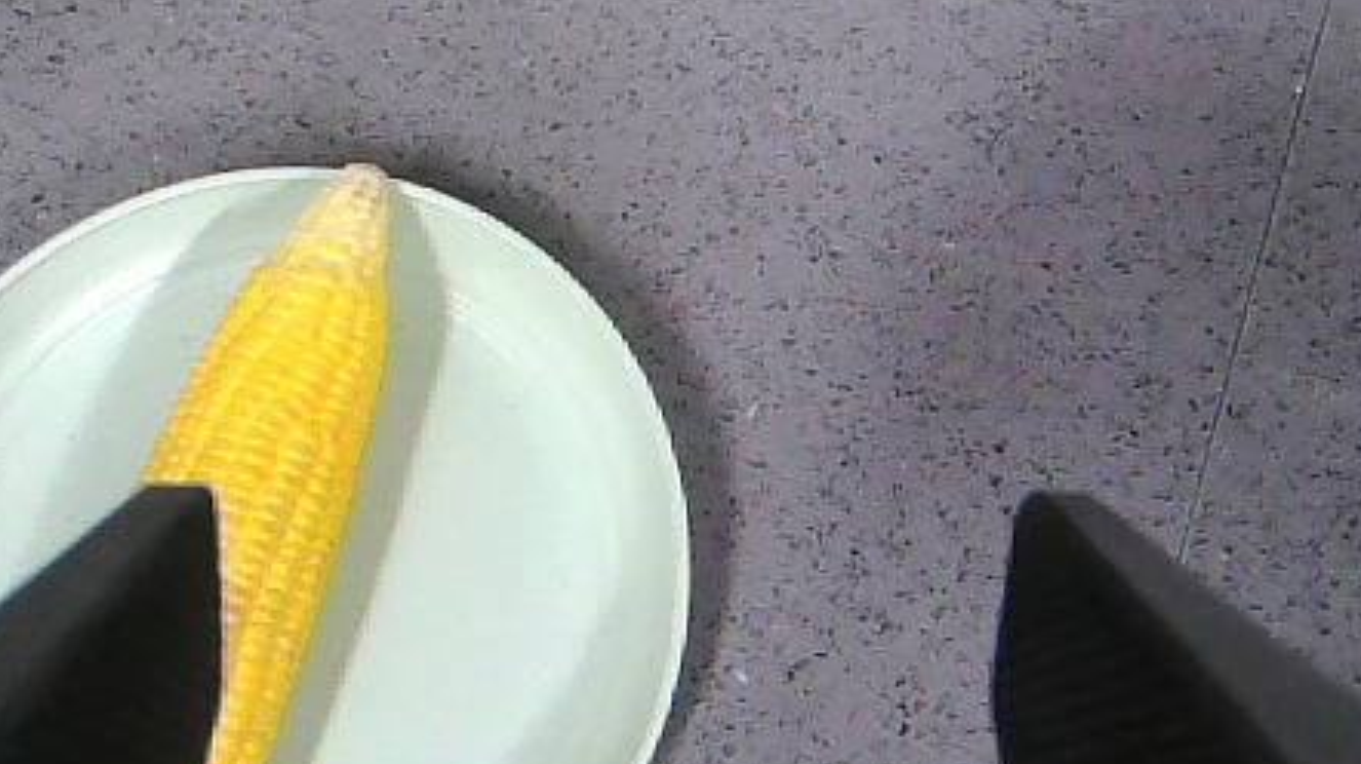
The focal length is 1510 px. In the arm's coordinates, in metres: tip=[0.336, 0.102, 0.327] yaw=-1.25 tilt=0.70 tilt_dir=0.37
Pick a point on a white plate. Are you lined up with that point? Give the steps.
White plate: pixel (488, 676)
Where the gripper would land, going straight down: (640, 692)
Offset right in the picture: about -0.036 m
Offset up in the picture: about 0.003 m
Picture right, in the arm's axes = (cos(yaw), sin(yaw)) = (cos(-1.25), sin(-1.25)) = (0.315, -0.949)
Picture up, in the arm's axes = (-sin(yaw), cos(yaw)) = (0.949, 0.315)
Move = offset right * picture right + offset up * picture up = -0.036 * (0.315, -0.949) + 0.003 * (0.949, 0.315) = (-0.008, 0.035) m
Target = tip + move = (0.336, 0.102) + (-0.008, 0.035) = (0.328, 0.137) m
Distance to move = sqrt((-0.008)^2 + 0.035^2) = 0.036 m
Lined up (within 0.02 m)? 0.036 >= 0.02, so no
